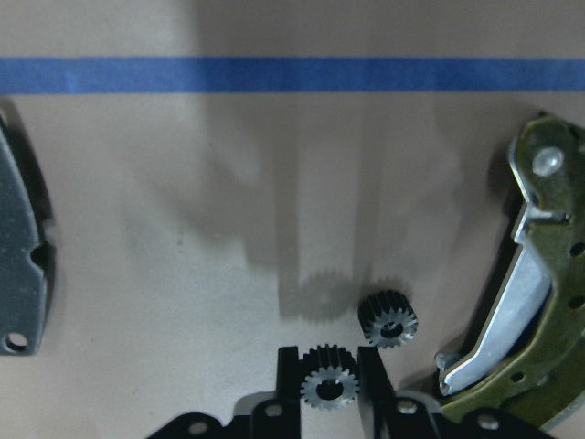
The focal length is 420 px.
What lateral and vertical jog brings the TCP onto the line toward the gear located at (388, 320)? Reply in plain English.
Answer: Before approaching the gear located at (388, 320), the arm must first move 2.3 centimeters right and 1.9 centimeters up.
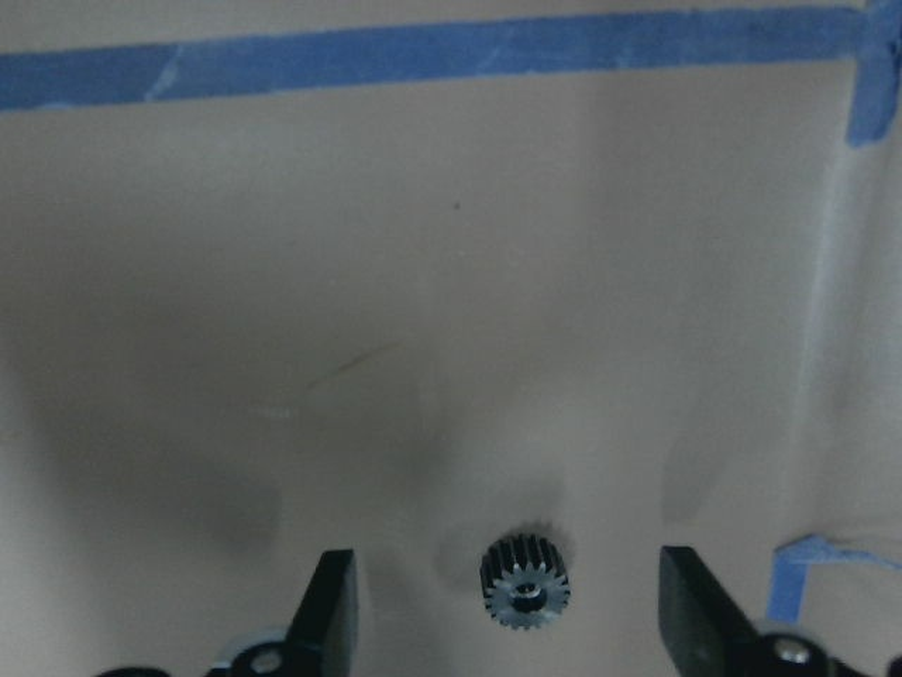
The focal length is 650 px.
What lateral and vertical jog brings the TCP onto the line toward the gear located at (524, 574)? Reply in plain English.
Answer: Before approaching the gear located at (524, 574), the arm must first move 0.5 centimeters right and 0.1 centimeters up.
